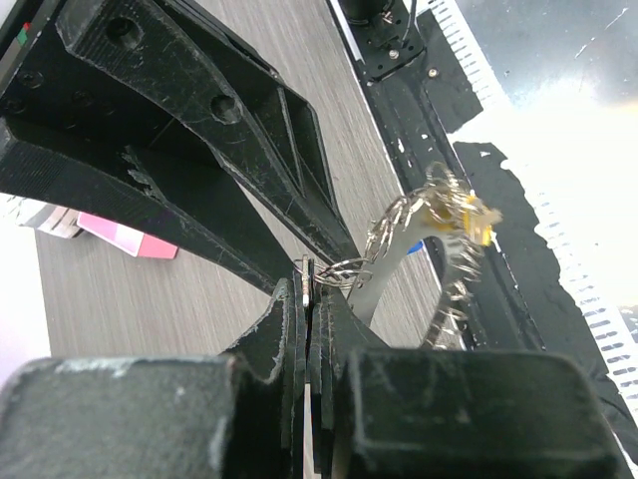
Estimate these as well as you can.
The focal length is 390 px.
The point at (245, 245) is at a depth of 15.6 centimeters.
The range from the camera to the point at (260, 102) is 15.6 centimeters.
The estimated depth of the point at (117, 347) from the camera is 63.5 centimeters.
Seen from the camera, the point at (500, 212) lies further off than the point at (47, 177) by about 28.2 centimeters.
The vector from the point at (117, 347) to the point at (245, 245) has a length of 59.1 centimeters.
